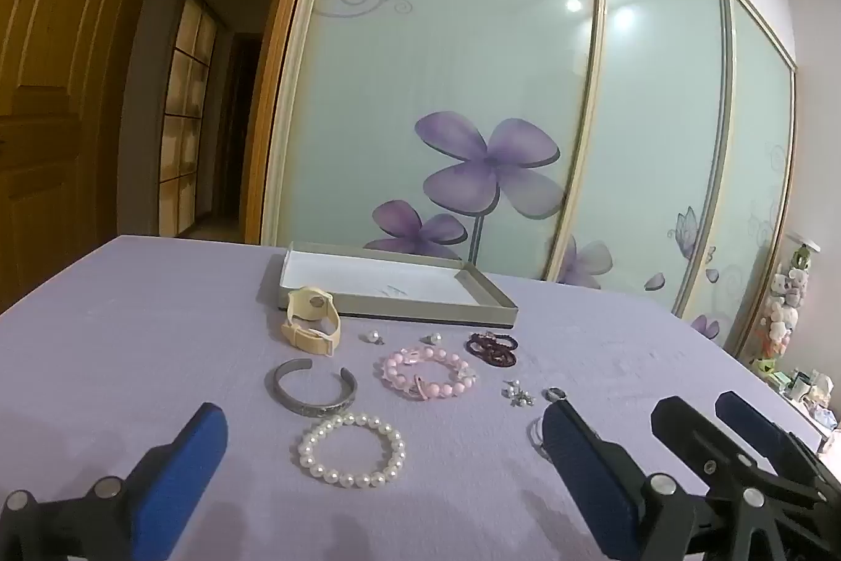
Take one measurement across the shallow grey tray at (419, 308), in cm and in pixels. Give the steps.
True span ≈ 31.6 cm
Edge pixels: (280, 275), (508, 297)
Span in the image = √((508 − 280)² + (297 − 275)²) = 229 px
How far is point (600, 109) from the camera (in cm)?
91.5
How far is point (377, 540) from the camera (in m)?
0.18
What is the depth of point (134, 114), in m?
1.65
